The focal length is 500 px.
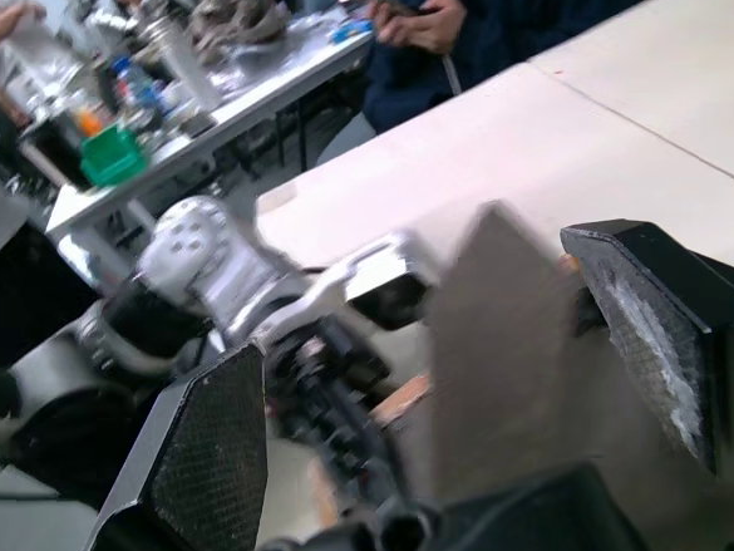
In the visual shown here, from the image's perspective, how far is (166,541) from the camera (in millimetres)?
64

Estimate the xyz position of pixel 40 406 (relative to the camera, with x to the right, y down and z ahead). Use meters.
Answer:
(-0.205, 0.082, 0.308)

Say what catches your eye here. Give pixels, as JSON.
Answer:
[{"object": "person", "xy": [478, 28]}, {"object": "raised stand", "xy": [497, 354]}]

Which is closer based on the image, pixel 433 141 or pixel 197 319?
pixel 197 319

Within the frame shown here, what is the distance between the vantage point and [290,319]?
9.25 inches

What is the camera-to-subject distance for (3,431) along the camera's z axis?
301 millimetres

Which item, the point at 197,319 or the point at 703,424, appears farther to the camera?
the point at 197,319

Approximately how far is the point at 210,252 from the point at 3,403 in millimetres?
163

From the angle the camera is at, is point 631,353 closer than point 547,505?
No

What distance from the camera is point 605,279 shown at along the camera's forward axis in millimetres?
84

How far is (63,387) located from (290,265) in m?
0.17

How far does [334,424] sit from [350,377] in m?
0.03

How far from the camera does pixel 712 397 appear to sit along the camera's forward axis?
65mm

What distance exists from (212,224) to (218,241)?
0.041 ft

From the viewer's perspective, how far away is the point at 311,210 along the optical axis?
0.54 metres

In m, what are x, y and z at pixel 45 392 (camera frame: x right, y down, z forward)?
(-0.203, 0.074, 0.311)

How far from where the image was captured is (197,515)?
7.0 centimetres

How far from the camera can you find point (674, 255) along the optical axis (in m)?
0.07
